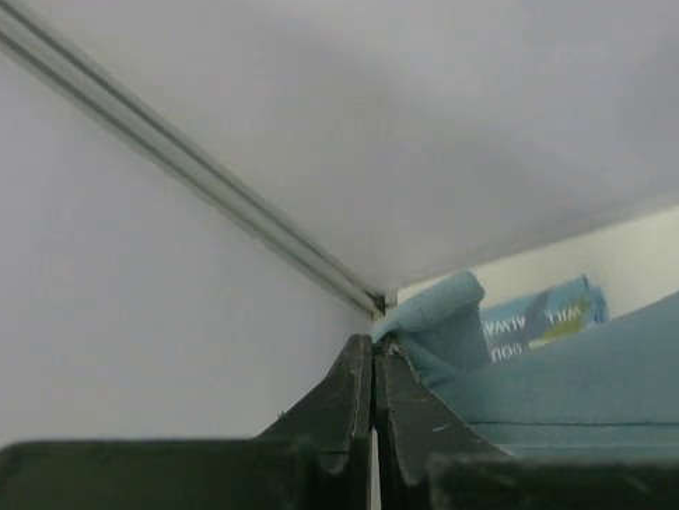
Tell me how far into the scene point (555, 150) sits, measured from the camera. about 55.0 cm
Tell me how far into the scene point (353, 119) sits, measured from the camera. about 52.8 cm
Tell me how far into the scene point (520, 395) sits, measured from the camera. about 18.4 cm
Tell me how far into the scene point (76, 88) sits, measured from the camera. about 48.0 cm
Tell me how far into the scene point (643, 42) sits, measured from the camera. about 44.5 cm
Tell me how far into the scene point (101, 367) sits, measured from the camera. about 43.0 cm
